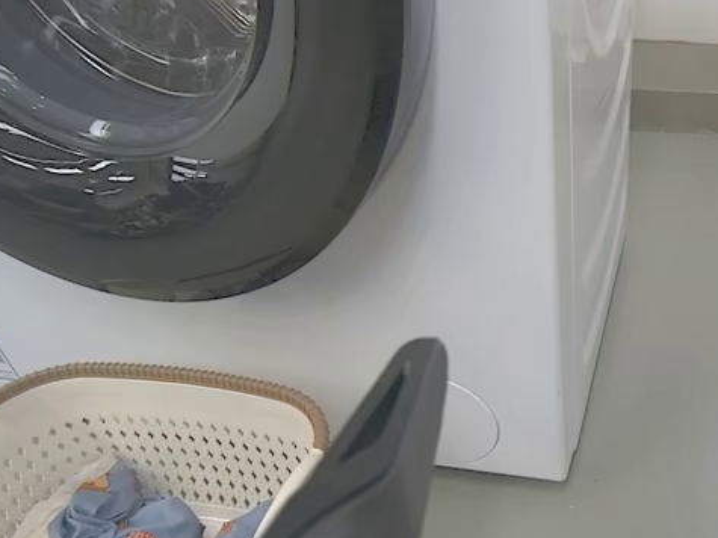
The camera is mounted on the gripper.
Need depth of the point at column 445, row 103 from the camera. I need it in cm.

Looks like 43.1 centimeters.

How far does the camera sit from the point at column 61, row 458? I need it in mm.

Depth: 679 millimeters.

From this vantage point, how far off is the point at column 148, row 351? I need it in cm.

That's 67.6 centimeters.

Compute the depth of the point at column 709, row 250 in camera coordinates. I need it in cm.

It's roughly 84.8 centimeters from the lens.

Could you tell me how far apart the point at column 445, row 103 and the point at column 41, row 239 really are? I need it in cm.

Just about 31.3 centimeters.

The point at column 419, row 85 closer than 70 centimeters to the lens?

Yes

